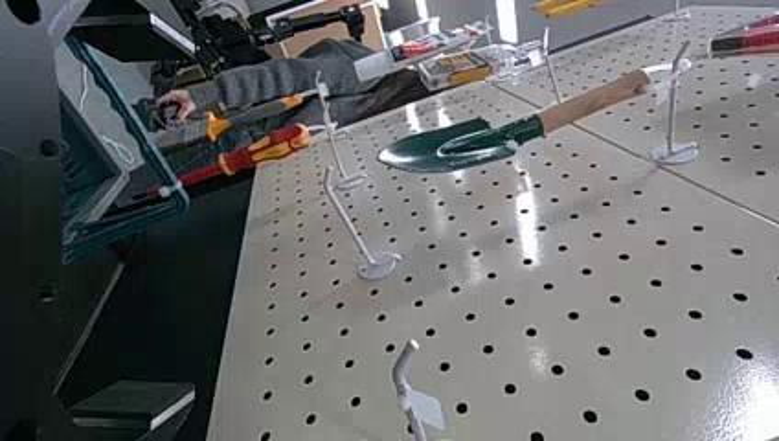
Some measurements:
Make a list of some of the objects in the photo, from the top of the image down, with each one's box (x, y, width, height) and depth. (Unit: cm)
1. white pegboard: [500, 7, 279, 212]; 39.2 cm
2. red tool: [709, 15, 70, 40]; 32.6 cm
3. white metal hook: [652, 40, 48, 125]; 35.1 cm
4. clear plastic box: [419, 42, 121, 48]; 42.8 cm
5. green garden trowel: [378, 70, 272, 103]; 29.3 cm
6. white metal hook: [316, 72, 51, 117]; 48.6 cm
7. white pegboard: [209, 85, 570, 356]; 26.8 cm
8. red tool: [147, 125, 163, 72]; 42.8 cm
9. white metal hook: [323, 167, 79, 112]; 33.5 cm
10. white metal hook: [391, 340, 54, 101]; 14.3 cm

